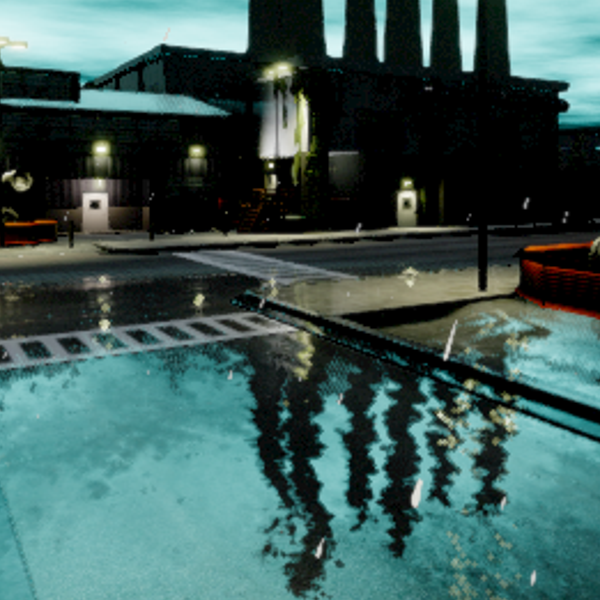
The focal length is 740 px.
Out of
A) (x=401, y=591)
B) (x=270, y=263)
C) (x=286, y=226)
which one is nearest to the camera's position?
(x=401, y=591)

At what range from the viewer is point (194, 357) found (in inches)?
607

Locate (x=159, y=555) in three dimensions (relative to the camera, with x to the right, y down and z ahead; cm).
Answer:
(-120, 230, 760)

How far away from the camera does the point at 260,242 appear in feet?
129

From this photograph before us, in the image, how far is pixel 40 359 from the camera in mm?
15834

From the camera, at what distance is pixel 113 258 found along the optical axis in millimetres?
35027

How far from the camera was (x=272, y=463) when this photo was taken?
963cm

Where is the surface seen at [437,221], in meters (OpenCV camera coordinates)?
(9.56, -5.46, 49.53)

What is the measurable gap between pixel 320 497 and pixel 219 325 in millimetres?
10410

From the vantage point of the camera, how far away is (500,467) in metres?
8.93

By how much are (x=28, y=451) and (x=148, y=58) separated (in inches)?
2670

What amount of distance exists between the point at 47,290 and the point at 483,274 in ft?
45.5

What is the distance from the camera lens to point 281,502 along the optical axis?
27.9 feet

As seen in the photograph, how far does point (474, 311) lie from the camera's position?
1897 cm

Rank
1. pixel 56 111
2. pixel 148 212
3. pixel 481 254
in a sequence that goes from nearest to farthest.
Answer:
pixel 481 254, pixel 56 111, pixel 148 212

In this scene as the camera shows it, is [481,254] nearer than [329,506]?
No

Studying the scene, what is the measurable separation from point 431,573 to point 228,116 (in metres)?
47.7

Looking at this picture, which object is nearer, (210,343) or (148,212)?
(210,343)

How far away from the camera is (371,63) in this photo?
4441 centimetres

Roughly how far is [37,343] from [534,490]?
12235 millimetres

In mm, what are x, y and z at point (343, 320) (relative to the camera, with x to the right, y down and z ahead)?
(1080, 399, 17015)

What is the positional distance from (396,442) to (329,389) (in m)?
2.77

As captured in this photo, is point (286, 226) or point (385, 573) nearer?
point (385, 573)
